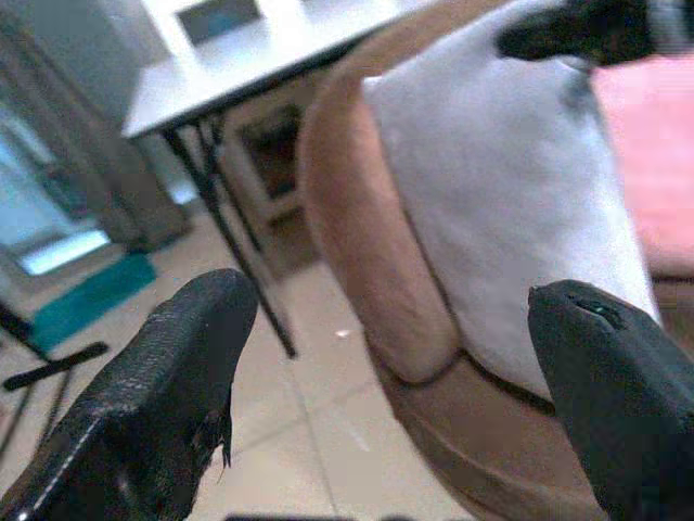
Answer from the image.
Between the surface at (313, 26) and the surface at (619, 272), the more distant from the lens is the surface at (313, 26).
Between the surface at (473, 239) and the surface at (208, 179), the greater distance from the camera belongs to the surface at (208, 179).
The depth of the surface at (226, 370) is 0.085 m.
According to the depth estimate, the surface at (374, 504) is 0.873 m from the camera.
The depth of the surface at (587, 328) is 0.078 m.
